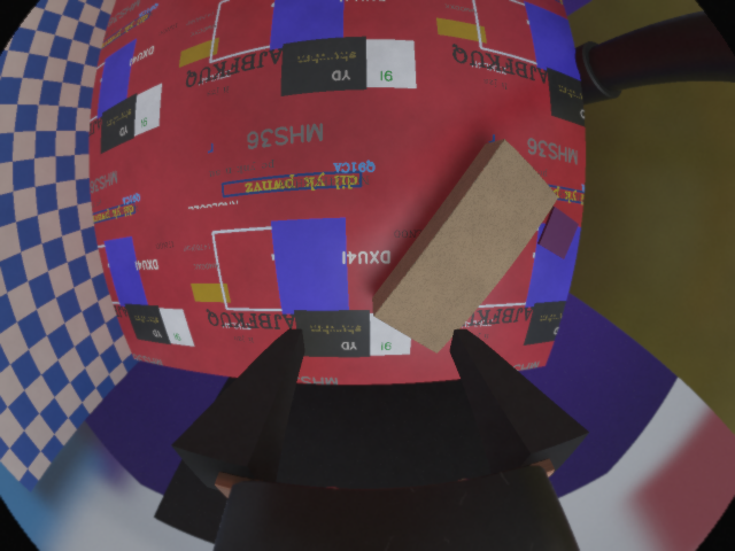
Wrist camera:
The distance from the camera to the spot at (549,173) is 10.1 in.
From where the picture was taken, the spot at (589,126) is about 18.3 in away.
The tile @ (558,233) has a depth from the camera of 10.9 in.
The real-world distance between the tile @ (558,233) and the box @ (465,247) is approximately 6.2 in.
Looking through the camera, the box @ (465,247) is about 9.5 in away.
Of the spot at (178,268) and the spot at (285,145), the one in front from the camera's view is the spot at (285,145).
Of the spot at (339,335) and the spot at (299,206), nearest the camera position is the spot at (299,206).
